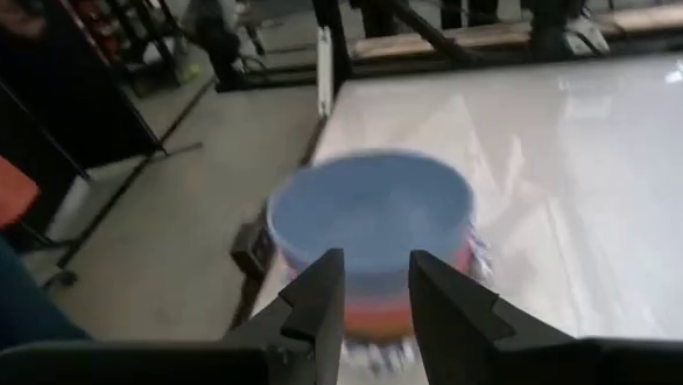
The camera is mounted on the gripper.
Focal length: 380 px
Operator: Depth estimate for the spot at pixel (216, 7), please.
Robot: Looks like 0.630m.
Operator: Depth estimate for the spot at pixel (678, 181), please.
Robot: Looks like 0.402m.
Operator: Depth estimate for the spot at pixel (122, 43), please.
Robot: Looks like 2.613m.
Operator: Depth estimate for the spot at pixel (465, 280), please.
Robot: Looks like 0.081m.
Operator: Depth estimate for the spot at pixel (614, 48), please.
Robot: Looks like 0.580m.
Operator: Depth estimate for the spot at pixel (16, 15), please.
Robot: Looks like 1.573m.
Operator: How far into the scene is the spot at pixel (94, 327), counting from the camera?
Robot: Roughly 1.452m from the viewpoint.
